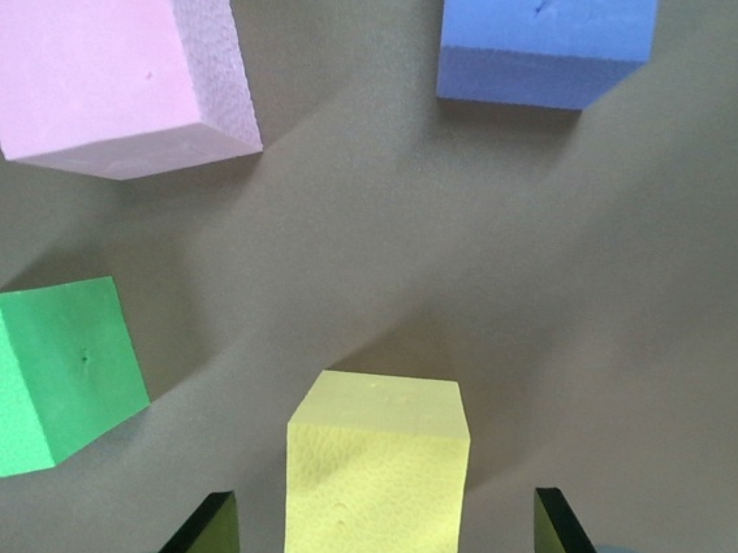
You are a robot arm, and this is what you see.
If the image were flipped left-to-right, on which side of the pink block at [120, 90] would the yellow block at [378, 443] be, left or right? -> Left
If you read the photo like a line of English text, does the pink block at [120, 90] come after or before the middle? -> Before
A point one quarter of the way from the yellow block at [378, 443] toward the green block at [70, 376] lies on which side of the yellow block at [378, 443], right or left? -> Left
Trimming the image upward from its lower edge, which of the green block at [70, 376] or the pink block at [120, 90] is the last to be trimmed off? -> The pink block
